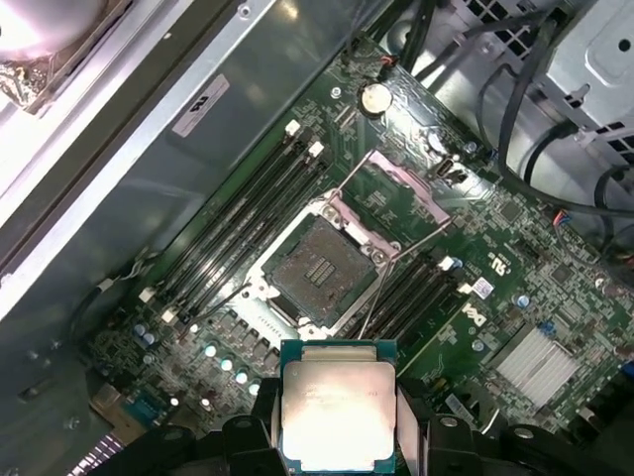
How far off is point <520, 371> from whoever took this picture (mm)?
273 mm
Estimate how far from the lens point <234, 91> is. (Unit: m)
0.179 m
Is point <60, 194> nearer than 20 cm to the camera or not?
yes
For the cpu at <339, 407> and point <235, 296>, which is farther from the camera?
point <235, 296>
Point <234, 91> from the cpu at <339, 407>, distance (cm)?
14.3 cm
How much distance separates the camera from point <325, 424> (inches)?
5.8 in
